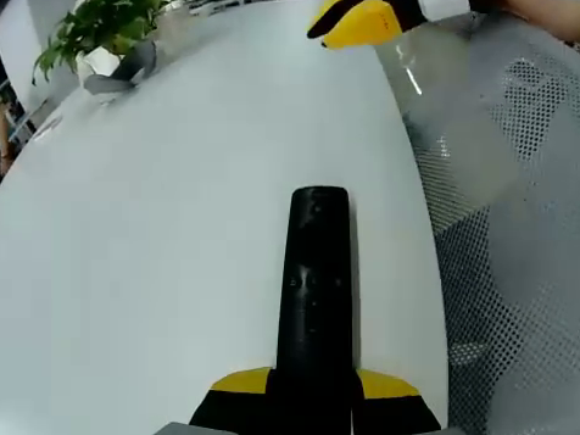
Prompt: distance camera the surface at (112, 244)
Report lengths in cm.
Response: 18.9

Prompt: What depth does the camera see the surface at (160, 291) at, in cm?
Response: 15.8

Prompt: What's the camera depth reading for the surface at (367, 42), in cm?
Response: 12.8

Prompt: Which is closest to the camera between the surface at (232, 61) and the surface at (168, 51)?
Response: surface at (232, 61)

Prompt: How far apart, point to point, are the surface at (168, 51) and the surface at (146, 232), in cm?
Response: 55.0

